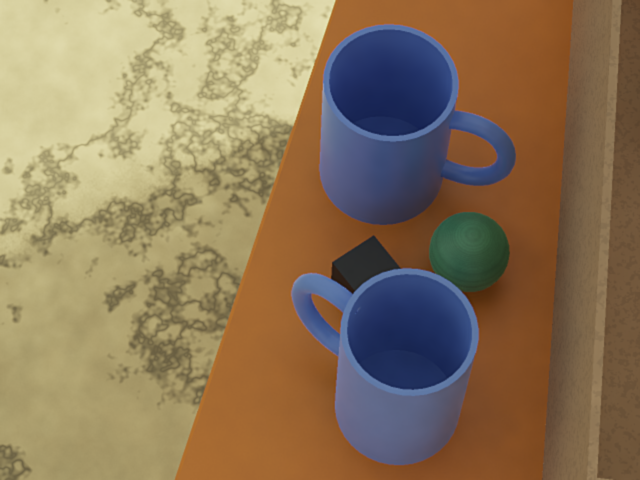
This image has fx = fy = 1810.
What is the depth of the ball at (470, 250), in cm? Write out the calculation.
True size ~ 4.2 cm
Endpoints: (437, 228), (503, 273)
Size in pixels = sqrt((503 - 437)**2 + (273 - 228)**2) = 80 px
Depth = focal length * true size / size in pixels = 1810 * 4.2 / 80 = 95.0 cm
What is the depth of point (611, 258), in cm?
98.2
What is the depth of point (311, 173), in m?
1.004
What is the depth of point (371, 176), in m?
0.942
